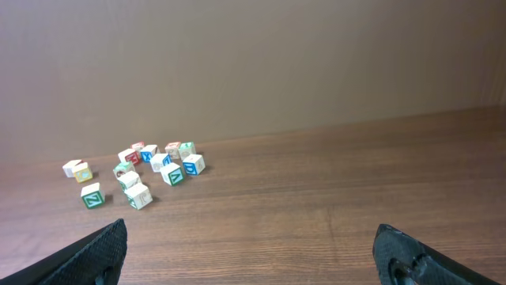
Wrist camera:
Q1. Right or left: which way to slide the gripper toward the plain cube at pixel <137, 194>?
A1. left

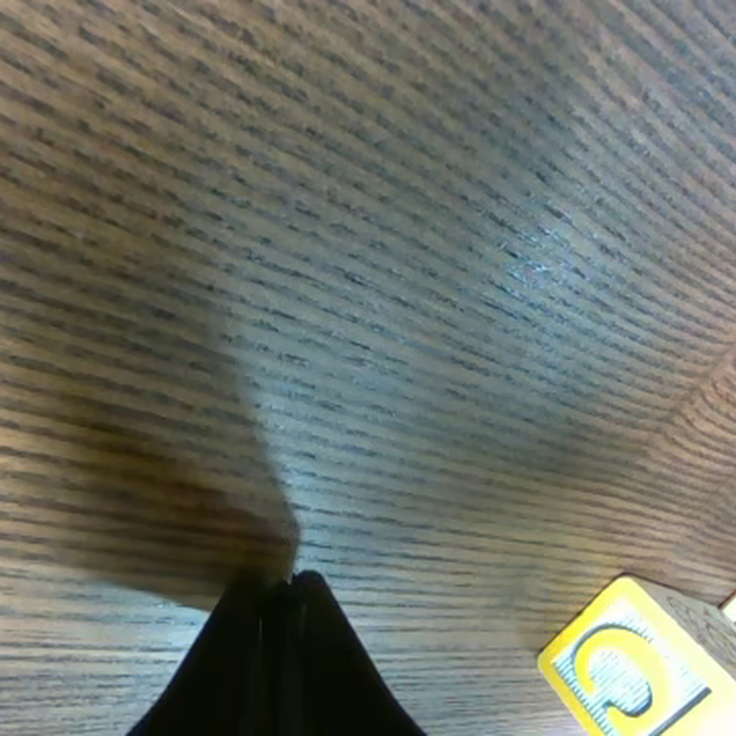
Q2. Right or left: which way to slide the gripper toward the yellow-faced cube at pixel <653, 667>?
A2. right

